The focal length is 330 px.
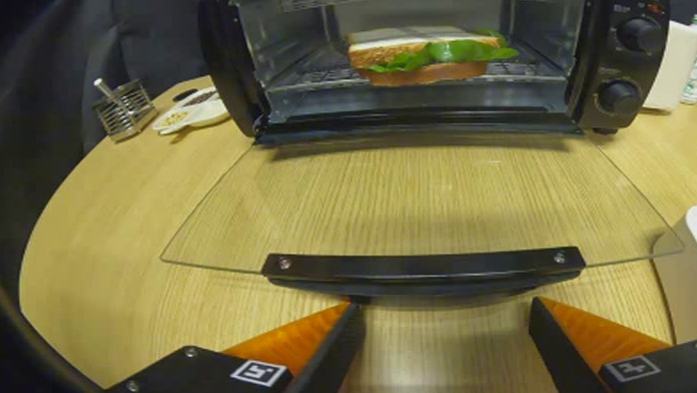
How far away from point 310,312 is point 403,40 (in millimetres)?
220

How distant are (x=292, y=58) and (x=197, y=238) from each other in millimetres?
207

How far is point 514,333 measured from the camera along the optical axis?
0.14 metres

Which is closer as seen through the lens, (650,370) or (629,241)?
(650,370)

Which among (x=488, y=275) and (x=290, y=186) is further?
(x=290, y=186)

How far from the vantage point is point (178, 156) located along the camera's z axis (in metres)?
0.36

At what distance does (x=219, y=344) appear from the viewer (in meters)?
0.17

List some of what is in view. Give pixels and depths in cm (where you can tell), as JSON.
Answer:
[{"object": "small dish", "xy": [184, 116], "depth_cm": 44.0}, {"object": "black toaster oven", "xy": [437, 46], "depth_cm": 21.0}, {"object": "white container", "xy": [675, 66], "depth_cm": 20.1}, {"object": "wire holder", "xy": [124, 106]}]

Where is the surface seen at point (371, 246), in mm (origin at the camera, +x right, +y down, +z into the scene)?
(13, 35, 200)

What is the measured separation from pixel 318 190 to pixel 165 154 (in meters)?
0.27

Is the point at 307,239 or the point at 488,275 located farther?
the point at 307,239

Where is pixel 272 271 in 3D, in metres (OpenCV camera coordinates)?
(-0.043, 0.045, 0.172)

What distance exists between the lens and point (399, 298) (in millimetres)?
171

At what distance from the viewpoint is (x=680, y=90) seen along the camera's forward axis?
221 mm

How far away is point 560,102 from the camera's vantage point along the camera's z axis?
0.731 feet

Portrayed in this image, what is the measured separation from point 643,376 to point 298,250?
0.20 m

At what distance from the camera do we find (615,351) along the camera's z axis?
0.07 metres

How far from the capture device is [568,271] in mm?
128
